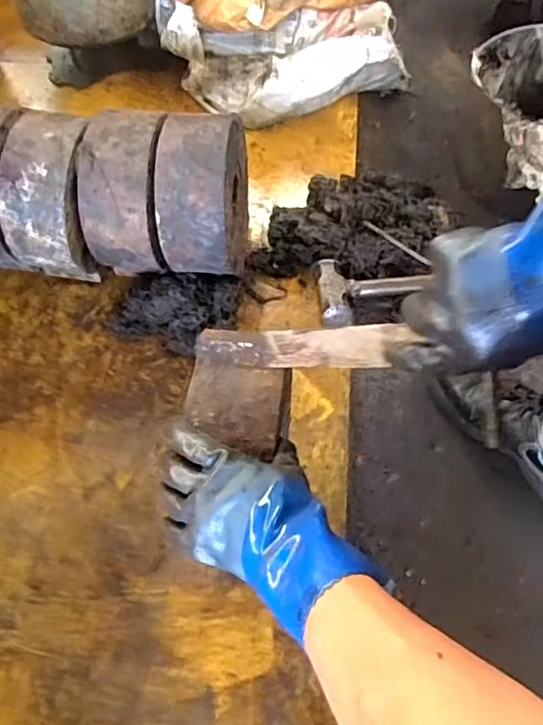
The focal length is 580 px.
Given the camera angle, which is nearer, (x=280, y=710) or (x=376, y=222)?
(x=280, y=710)

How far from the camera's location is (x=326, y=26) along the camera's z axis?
1.03 meters

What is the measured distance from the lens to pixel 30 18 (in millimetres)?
966

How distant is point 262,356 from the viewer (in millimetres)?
552

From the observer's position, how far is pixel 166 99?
1102 mm

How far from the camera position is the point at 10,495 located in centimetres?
71.4

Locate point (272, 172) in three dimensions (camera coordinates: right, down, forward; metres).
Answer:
(0.003, -0.335, 0.993)

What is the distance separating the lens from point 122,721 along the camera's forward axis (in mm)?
598

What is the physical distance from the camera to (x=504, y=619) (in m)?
0.64

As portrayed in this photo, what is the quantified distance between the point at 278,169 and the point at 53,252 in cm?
43.1

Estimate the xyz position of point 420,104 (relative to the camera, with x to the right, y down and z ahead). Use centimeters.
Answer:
(28.6, -49.8, 107.1)

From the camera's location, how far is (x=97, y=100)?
42.81 inches

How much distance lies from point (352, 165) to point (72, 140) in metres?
0.49

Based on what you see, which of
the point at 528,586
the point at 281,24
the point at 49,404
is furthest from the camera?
the point at 281,24

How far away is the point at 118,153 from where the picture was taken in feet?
2.31

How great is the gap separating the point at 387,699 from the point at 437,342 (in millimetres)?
214

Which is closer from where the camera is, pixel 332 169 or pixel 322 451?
pixel 322 451

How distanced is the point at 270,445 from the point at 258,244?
0.47 m

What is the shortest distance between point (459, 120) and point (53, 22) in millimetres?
742

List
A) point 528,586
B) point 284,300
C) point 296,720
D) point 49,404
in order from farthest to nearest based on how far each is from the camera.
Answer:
point 284,300
point 49,404
point 528,586
point 296,720

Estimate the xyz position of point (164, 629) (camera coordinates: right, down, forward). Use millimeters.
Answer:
(-113, 282, 638)

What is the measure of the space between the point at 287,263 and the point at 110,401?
0.33m

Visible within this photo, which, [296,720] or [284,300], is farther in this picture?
[284,300]
